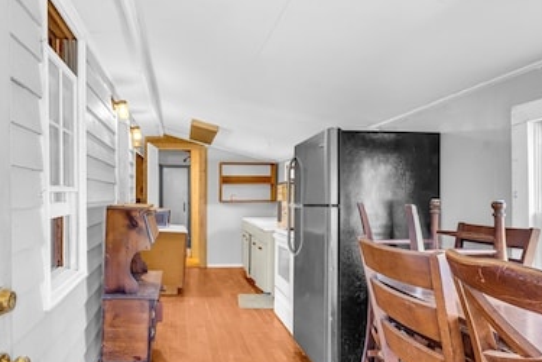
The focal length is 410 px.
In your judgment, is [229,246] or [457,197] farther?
[229,246]

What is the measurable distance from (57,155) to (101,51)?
40.5 inches

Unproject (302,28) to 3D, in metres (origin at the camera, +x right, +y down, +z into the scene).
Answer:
(0.16, -0.84, 2.33)

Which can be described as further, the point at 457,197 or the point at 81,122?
the point at 457,197

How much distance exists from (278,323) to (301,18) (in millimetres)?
2780

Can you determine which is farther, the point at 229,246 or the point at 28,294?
the point at 229,246

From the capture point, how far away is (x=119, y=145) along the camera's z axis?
12.4 feet

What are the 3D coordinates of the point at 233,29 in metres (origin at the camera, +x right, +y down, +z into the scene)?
(-0.25, -0.91, 2.50)

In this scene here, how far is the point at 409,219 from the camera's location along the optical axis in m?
2.32

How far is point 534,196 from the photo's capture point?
2248 mm

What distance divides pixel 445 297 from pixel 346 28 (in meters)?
1.66

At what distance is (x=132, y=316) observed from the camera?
2.42 metres

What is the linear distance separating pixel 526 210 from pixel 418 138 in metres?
0.77

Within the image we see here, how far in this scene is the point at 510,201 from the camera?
2339 millimetres

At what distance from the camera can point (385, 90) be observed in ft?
9.86

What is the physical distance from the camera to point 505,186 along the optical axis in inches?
94.7

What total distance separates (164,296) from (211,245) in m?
2.26

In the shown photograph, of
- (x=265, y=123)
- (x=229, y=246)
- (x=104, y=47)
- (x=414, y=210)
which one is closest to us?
(x=414, y=210)

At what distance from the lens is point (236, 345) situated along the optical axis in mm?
3261

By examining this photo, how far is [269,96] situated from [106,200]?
5.52 feet

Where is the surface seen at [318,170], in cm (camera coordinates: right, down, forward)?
(30, -7, 277)

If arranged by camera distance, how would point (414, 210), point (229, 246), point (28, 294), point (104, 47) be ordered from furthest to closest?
point (229, 246), point (104, 47), point (414, 210), point (28, 294)

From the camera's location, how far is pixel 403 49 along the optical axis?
2.37 metres
